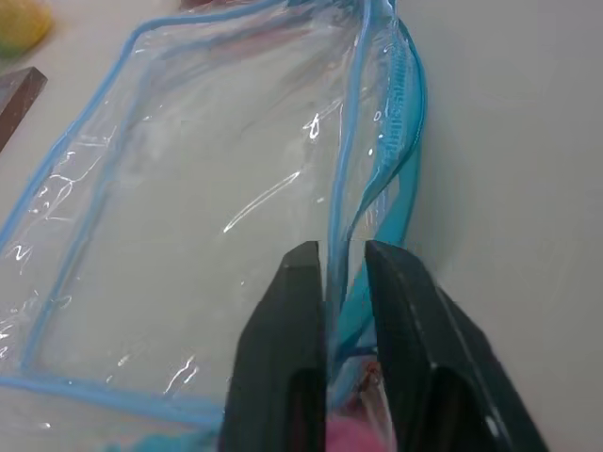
Operator: which of the spot at (417, 323) and the spot at (310, 106) does the camera see from farther away
Robot: The spot at (310, 106)
Operator: Is the separation between the spot at (126, 186) and the camera under 50 centimetres? Write 1 for yes and 0 for no.
Robot: 1
Operator: Could you work out the distance between the spot at (310, 106) and the spot at (376, 277)?
Robot: 11.8 centimetres
